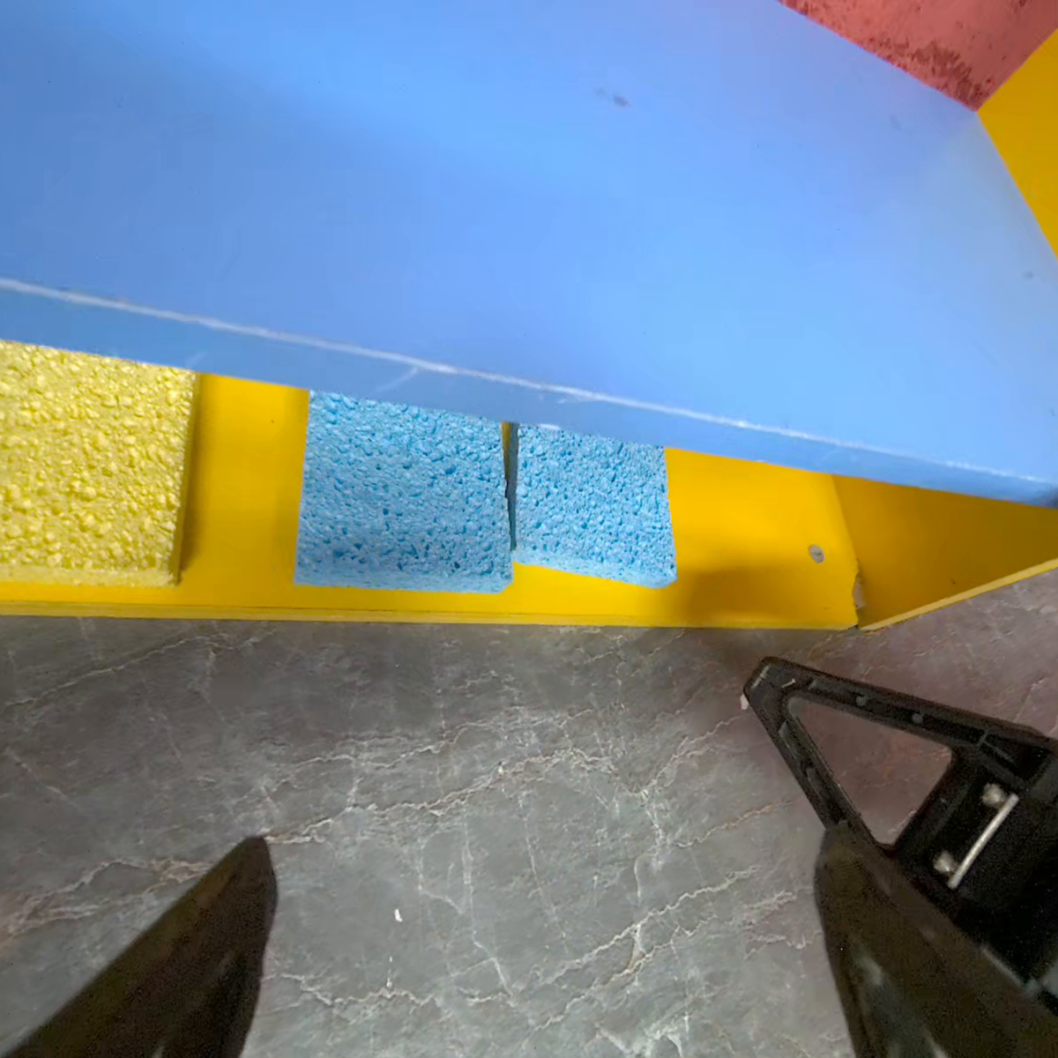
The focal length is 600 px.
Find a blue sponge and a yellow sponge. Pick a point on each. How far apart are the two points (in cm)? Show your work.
Blue sponge: at (402, 501), depth ≈ 21.9 cm
Yellow sponge: at (19, 475), depth ≈ 17.4 cm
Offset across the image ≈ 10.1 cm
Depth offset = 21.9 − 17.4 = 4.5 cm
Straight-line distance = √(offset across the image² + depth offset²) = √(10.1² + 4.5²) = 11.1 cm
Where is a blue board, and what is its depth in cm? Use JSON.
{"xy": [643, 222], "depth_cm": 14.6}
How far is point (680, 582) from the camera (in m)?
0.275
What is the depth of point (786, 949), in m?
0.241
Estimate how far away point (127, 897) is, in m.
0.169
